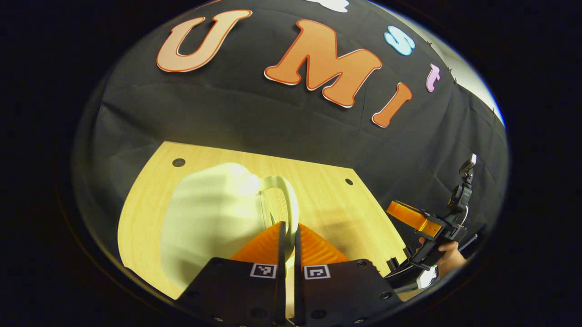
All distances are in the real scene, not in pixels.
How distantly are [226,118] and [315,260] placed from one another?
0.56 meters

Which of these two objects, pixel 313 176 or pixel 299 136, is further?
pixel 313 176

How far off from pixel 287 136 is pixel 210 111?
1.113ft

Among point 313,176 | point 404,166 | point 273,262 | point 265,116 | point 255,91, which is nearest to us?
point 273,262

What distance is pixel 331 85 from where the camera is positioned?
44.5cm

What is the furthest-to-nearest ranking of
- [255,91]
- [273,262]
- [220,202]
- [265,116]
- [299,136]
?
[299,136] > [265,116] > [255,91] > [220,202] > [273,262]

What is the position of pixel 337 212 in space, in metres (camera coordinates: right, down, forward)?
(0.197, 0.219, 0.561)

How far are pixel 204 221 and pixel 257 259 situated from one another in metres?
0.10

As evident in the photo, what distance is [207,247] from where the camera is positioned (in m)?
0.12

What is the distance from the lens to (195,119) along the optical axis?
45.5cm

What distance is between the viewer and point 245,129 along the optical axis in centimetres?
55.2

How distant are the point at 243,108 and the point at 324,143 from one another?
411 mm

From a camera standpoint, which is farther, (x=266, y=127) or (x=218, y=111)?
(x=266, y=127)

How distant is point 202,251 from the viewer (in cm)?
11.2

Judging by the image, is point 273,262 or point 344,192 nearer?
point 273,262

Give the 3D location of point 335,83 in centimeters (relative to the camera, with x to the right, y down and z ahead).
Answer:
(16.6, -34.7, 43.6)

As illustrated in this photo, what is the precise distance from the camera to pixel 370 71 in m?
0.39

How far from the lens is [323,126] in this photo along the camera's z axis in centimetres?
59.9

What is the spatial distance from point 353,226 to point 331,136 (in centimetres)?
46.6

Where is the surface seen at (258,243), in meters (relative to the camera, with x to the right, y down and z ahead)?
(-0.025, 0.069, 0.098)

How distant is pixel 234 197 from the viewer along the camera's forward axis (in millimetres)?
169

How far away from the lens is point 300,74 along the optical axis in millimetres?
399
